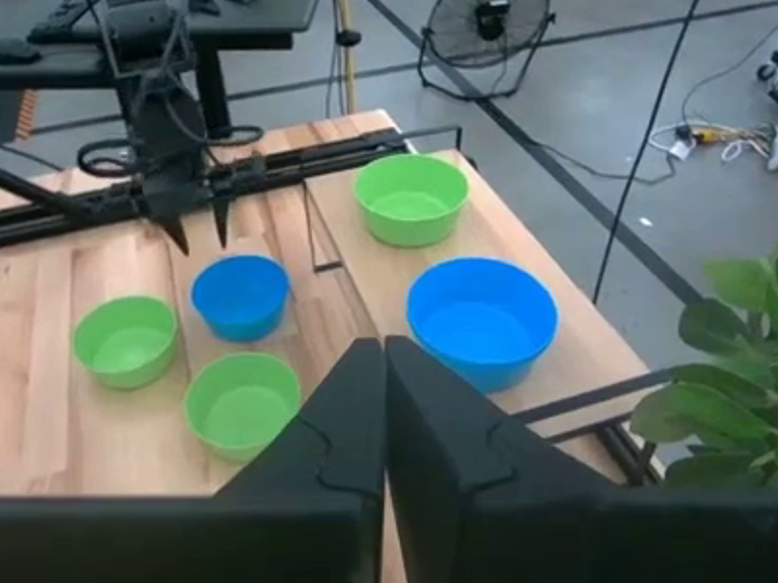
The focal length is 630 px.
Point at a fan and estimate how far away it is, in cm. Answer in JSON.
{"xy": [492, 16], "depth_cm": 282.9}
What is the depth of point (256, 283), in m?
0.818
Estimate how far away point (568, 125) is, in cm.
272.1
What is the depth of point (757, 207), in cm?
222.5
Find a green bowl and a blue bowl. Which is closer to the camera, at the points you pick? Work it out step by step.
Green bowl: at (410, 186), depth ≈ 70.3 cm
Blue bowl: at (482, 316), depth ≈ 55.0 cm
Comparison: 55.0 < 70.3
Closer: blue bowl
